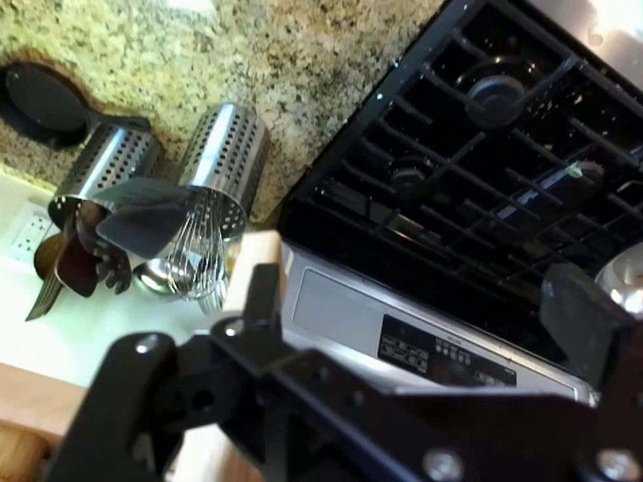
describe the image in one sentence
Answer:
A tilted wrist-camera view of a kitchen counter with utensils in perforated metal holders next to a stainless gas stove, with black gripper parts in the foreground.
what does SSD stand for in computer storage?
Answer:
Solid-state drive
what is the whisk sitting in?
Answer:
The whisk is in a perforated metal utensil holder.
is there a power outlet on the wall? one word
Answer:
Yes
I want to know how far the whisk at (201, 234) is from the camera.
Answer:
71.8 centimetres
How far is the spot at pixel (136, 166) from where the picture was taken?
Answer:
78.9 centimetres
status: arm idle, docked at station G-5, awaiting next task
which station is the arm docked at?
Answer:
Station G-5
